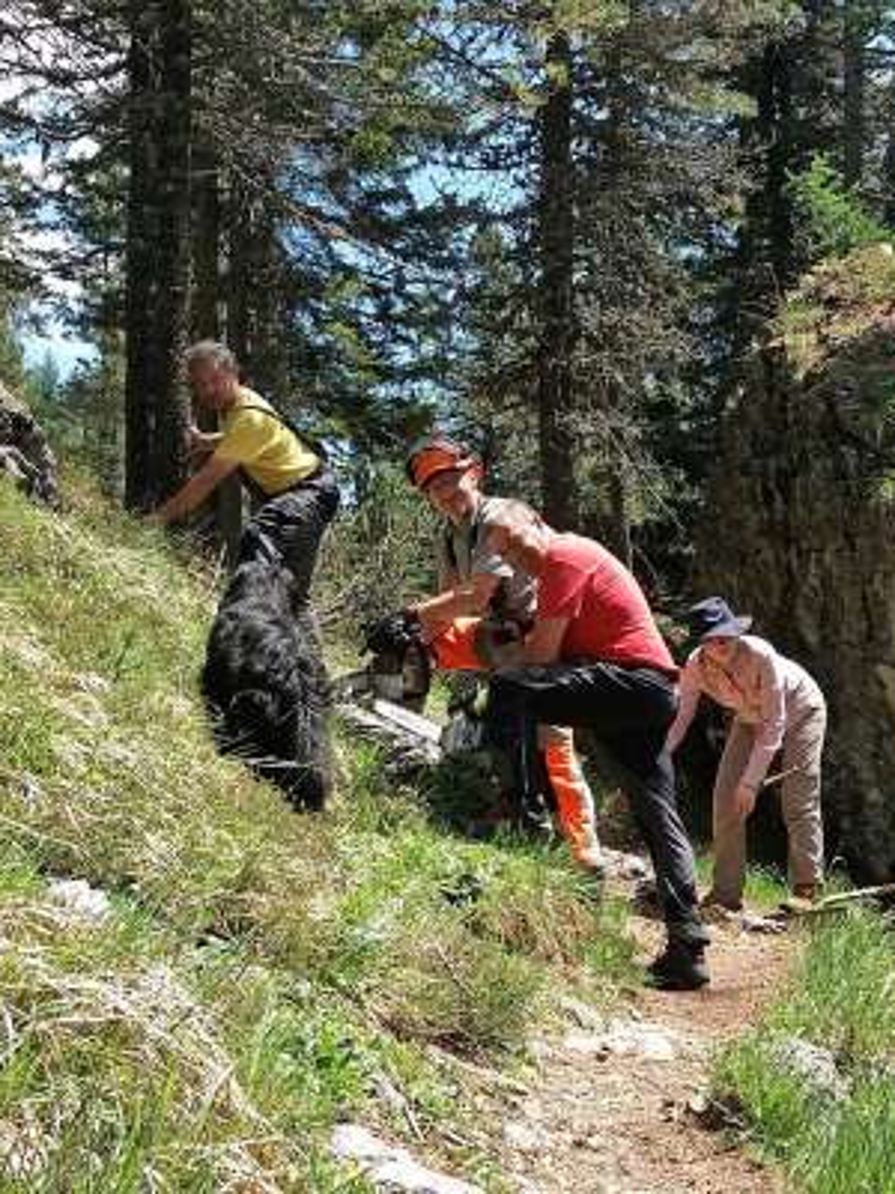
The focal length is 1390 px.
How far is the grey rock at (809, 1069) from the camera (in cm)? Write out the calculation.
Edge pixels: (775, 1037), (846, 1095)
Physical size: about 32.1 cm
Size in pixels = sqrt((846 - 775)^2 + (1095 - 1037)^2) = 92 px
Distance = focal length * physical size / size in pixels = 1390 * 32.1 / 92 = 485.0 cm
